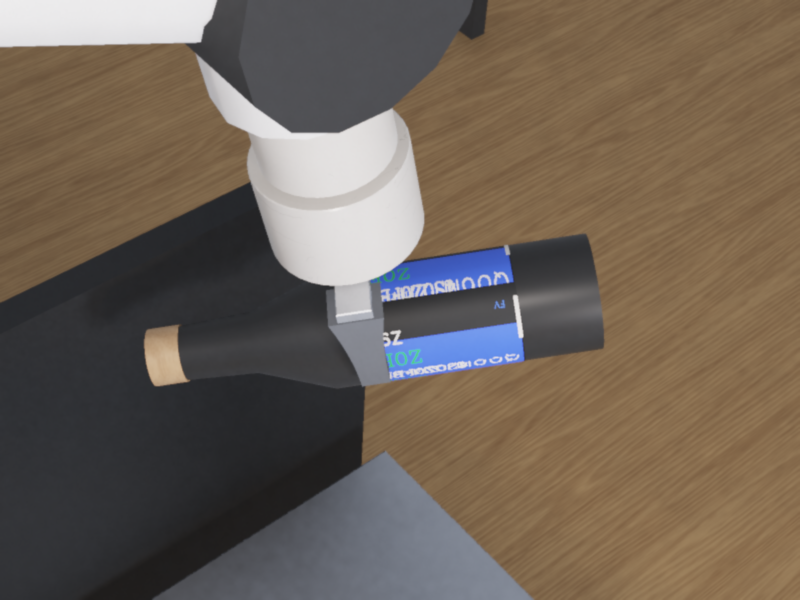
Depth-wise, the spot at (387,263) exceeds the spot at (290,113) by 12.5 centimeters.
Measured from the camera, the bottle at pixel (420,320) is 66.7 centimeters away.
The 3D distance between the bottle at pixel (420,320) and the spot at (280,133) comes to 16.1 centimeters.
